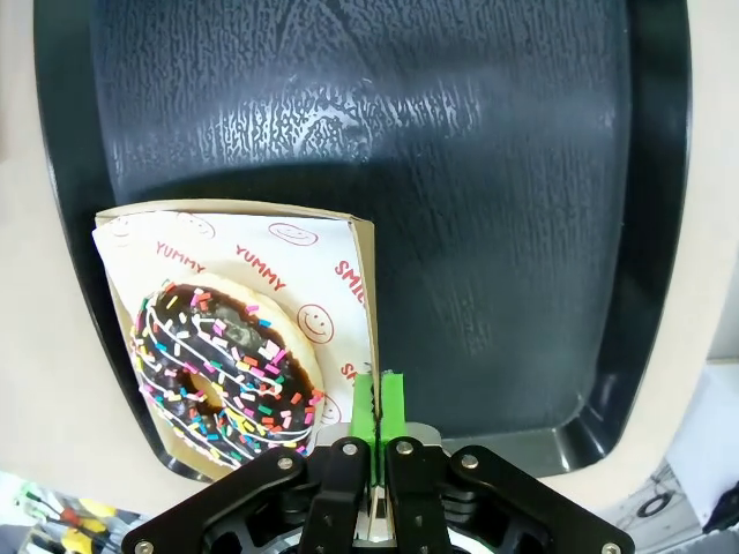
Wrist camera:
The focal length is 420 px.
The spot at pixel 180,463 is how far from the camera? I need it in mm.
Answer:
230 millimeters
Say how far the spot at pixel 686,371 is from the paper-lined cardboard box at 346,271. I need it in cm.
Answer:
25.0 centimeters
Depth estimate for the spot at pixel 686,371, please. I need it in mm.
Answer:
227 millimeters
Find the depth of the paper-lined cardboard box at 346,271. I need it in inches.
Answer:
5.4 inches
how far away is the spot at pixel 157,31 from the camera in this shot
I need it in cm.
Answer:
14.6 centimeters
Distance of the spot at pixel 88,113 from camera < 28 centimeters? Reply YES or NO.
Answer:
YES
